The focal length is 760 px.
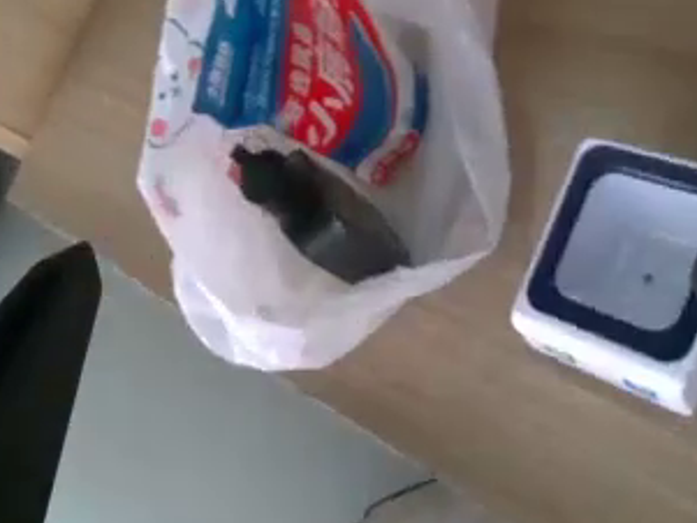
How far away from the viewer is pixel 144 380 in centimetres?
158.3

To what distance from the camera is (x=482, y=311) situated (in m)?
0.460

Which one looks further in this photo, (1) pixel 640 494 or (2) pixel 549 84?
(2) pixel 549 84

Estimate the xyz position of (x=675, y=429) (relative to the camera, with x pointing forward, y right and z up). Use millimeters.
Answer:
(388, 169, -87)

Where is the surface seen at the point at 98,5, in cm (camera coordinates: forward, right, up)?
(77.7, -25.6, 26.1)

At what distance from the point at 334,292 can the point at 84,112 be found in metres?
0.408

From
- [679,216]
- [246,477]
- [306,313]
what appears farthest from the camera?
[246,477]

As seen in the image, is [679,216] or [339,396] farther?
[339,396]

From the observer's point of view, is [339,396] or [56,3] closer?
[339,396]

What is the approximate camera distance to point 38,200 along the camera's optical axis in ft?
2.403

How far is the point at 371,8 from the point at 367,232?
19.1 centimetres

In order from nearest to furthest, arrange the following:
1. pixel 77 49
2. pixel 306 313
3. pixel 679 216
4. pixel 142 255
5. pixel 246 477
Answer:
pixel 679 216 < pixel 306 313 < pixel 142 255 < pixel 77 49 < pixel 246 477

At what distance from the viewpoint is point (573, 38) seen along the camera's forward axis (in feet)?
1.591

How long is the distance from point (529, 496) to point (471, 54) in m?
0.262

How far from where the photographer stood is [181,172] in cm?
47.4

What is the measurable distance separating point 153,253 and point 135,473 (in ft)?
3.370

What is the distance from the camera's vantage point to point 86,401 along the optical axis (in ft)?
5.372

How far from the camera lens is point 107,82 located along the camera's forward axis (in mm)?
730

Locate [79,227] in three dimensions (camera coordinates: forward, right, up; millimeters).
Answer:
(684, -245, 31)

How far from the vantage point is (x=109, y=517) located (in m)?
1.503

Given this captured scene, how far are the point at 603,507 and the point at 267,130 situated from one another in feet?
0.898

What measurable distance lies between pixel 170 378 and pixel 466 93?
1.226 m

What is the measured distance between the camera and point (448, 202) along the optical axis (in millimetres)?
466
